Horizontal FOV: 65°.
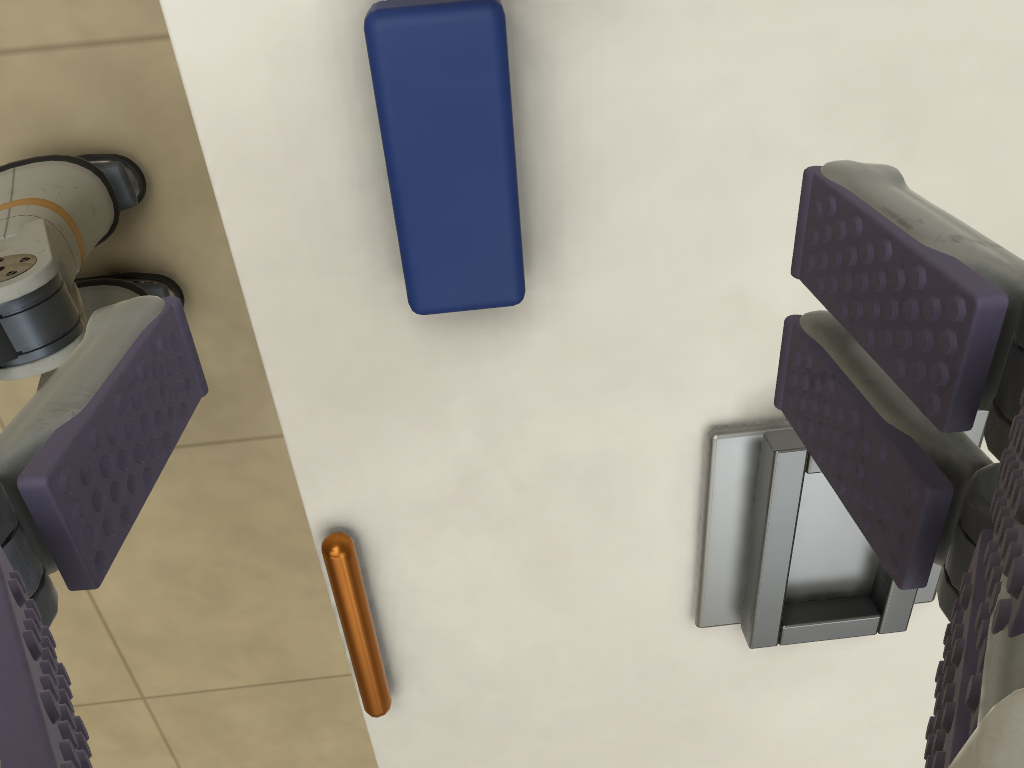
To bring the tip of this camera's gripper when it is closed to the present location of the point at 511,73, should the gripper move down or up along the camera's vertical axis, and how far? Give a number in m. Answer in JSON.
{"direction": "up", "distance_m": 0.115}

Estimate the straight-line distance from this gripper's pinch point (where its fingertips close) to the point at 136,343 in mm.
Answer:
53

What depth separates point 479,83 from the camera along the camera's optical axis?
291mm

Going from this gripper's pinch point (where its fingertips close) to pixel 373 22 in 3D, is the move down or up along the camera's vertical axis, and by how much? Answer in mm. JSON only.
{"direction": "up", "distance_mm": 118}

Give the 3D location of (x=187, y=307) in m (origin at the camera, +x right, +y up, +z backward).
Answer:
(-0.467, 0.110, -1.167)

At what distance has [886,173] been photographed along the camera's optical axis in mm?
118

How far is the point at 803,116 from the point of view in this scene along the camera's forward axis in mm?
337

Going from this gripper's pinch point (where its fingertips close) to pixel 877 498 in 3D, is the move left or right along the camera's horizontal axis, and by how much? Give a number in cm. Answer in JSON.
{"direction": "right", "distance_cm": 5.4}

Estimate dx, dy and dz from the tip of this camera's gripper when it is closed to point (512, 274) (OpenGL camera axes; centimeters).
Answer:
(0.3, 3.8, -20.3)

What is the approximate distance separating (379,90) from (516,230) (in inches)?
2.92

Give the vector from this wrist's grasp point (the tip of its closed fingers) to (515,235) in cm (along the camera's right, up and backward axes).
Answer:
(0.4, 5.3, -19.5)

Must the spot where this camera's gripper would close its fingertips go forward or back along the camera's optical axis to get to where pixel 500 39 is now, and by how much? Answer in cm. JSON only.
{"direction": "forward", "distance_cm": 15.5}

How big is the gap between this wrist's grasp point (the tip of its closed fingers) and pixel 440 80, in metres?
0.190

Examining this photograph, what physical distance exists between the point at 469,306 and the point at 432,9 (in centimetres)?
11.5

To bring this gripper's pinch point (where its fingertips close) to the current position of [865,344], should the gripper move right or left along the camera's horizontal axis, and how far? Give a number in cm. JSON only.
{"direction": "right", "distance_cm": 5.1}

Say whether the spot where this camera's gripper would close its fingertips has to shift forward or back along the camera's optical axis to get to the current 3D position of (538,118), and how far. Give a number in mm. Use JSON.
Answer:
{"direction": "forward", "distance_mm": 199}

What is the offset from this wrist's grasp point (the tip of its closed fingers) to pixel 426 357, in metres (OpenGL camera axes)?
(-0.038, 0.006, -0.256)

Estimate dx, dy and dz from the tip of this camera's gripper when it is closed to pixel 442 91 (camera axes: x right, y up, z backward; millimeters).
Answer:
(-22, 99, -161)

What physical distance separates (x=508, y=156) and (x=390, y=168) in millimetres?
45

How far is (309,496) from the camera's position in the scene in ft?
1.398
